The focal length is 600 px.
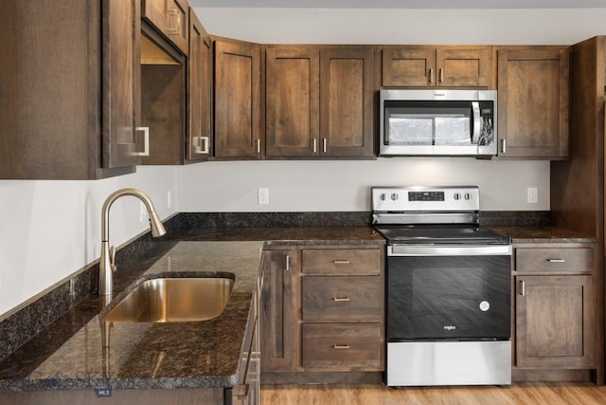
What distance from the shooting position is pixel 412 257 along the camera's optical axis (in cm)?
345

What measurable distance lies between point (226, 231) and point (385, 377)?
1.35 m

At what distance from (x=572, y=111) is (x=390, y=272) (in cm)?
157

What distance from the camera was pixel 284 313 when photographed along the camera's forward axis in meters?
3.50

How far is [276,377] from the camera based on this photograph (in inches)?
141

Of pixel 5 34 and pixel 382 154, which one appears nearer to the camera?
pixel 5 34

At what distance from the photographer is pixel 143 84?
2.55 m

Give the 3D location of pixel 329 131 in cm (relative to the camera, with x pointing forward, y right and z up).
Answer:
(377, 16, 45)

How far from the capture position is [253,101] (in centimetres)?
372

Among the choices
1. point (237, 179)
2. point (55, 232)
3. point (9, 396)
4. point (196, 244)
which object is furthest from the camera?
point (237, 179)

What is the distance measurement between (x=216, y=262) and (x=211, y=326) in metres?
1.04

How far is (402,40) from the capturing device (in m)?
4.05

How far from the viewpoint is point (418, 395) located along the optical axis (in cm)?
341

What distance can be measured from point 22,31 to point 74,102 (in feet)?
0.63

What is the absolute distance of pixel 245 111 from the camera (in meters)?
3.70

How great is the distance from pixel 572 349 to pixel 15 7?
3408mm

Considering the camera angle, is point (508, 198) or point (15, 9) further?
point (508, 198)

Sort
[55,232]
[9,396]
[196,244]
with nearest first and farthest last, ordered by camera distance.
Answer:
[9,396]
[55,232]
[196,244]

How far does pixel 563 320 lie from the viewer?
352 cm

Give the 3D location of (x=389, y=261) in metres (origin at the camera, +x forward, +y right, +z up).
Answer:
(3.46, 0.50, -0.34)

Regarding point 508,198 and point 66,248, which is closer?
point 66,248

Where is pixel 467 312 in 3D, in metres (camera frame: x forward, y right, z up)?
(3.48, 0.96, -0.64)

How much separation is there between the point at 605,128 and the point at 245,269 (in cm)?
227
